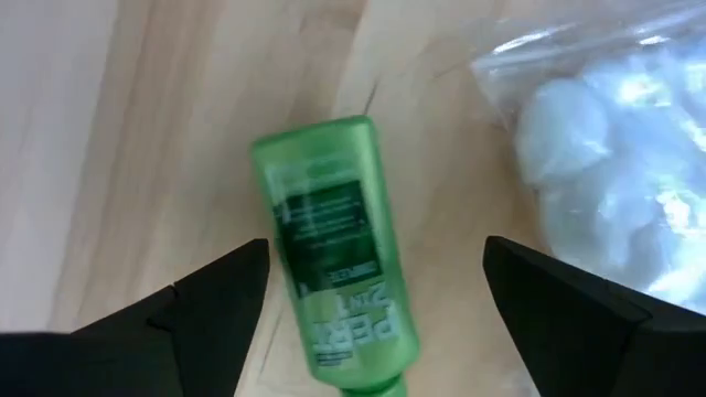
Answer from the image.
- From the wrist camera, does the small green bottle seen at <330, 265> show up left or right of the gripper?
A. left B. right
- A
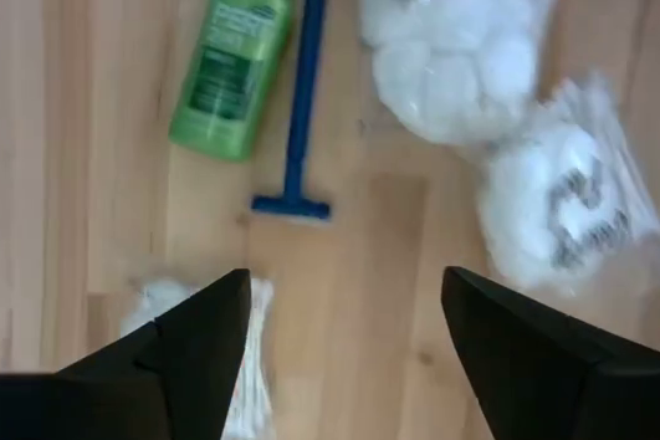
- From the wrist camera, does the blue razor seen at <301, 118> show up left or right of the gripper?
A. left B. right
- A
